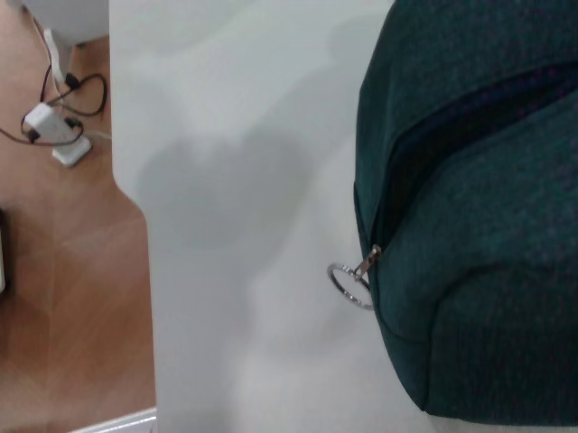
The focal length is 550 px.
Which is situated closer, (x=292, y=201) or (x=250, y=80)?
(x=292, y=201)

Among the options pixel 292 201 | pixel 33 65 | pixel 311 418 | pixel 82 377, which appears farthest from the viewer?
pixel 33 65

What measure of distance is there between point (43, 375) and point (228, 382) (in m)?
1.225

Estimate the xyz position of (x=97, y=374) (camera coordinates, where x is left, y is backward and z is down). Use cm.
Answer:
(47.5, -133.1, 37.8)

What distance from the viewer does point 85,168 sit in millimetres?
1699

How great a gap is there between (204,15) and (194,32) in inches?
0.87

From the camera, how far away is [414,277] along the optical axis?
18.3 centimetres

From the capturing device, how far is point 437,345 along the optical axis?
0.209m

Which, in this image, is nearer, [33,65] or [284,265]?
[284,265]

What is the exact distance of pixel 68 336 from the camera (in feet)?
4.597

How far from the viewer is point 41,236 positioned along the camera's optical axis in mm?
1589

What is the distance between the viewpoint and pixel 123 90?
0.471 meters

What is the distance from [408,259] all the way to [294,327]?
0.510 feet

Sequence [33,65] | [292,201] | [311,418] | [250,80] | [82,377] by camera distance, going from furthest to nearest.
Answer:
[33,65] > [82,377] > [250,80] > [292,201] > [311,418]

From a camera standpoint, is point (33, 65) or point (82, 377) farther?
point (33, 65)

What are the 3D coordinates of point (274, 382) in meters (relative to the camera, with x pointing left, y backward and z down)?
(0.012, -0.312, 0.093)

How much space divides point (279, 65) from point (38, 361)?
48.11 inches

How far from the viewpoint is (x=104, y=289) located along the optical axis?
1.455 meters

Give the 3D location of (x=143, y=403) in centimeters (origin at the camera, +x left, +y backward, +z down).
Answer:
(34.9, -126.7, 42.7)

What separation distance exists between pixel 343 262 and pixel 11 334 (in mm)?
1364

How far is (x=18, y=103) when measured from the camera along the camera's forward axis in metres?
1.661

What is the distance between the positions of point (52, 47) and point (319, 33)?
129.3 centimetres

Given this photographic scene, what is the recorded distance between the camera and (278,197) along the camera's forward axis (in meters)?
0.379
